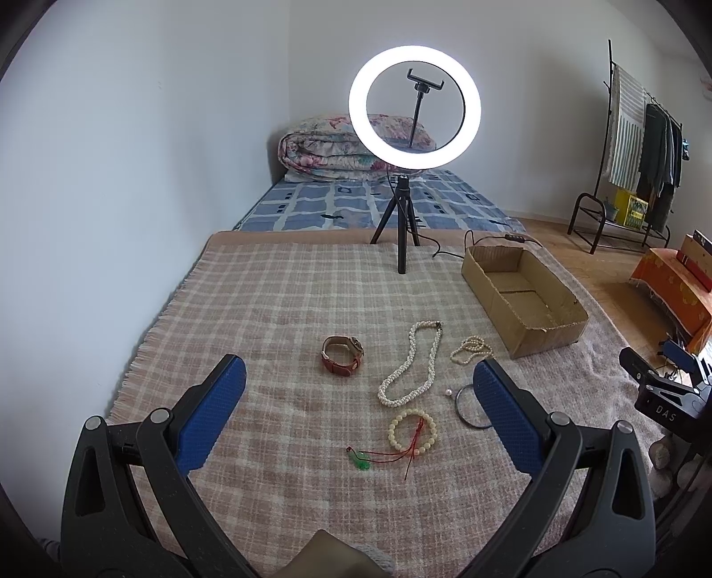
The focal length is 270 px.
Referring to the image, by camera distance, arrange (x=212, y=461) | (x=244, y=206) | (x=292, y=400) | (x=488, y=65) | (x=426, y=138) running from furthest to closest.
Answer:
1. (x=488, y=65)
2. (x=426, y=138)
3. (x=244, y=206)
4. (x=292, y=400)
5. (x=212, y=461)

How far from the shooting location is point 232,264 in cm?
57.6

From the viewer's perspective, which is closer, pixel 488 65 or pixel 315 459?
pixel 315 459

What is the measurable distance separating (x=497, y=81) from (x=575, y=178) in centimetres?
104.3

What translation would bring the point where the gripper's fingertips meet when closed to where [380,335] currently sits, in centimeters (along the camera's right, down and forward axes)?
(3.6, 4.9, 28.6)

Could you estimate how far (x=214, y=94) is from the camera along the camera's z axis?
21.46 inches

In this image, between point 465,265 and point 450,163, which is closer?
point 465,265

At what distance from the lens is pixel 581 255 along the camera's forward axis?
1382 millimetres

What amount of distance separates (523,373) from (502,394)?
0.347 meters

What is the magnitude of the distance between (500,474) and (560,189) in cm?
228.5

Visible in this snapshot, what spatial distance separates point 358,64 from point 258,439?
5.891 feet

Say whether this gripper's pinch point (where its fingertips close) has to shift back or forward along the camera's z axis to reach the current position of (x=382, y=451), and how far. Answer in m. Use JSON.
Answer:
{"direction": "forward", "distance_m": 0.137}

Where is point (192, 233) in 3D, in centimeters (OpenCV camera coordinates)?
(-39.5, -11.4, 56.9)

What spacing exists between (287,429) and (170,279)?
40.8cm

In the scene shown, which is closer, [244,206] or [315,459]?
[315,459]

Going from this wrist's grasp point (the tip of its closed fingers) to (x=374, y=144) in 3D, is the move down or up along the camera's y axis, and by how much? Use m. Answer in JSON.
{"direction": "up", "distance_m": 0.294}

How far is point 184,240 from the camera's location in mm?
529

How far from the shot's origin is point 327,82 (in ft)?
4.371

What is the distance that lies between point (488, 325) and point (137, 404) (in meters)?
0.574

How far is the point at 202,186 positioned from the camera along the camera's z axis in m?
0.590

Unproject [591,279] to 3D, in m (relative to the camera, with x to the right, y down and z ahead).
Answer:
(1.348, -0.008, 1.153)

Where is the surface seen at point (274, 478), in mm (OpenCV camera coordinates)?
(-90, 216, 232)

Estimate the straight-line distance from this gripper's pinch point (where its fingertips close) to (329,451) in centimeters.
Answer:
21.0

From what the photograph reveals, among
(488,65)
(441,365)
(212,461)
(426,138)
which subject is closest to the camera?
(212,461)

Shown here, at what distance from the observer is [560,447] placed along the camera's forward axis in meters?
0.048

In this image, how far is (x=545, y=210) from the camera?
5.899 feet

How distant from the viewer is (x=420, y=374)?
0.355 metres
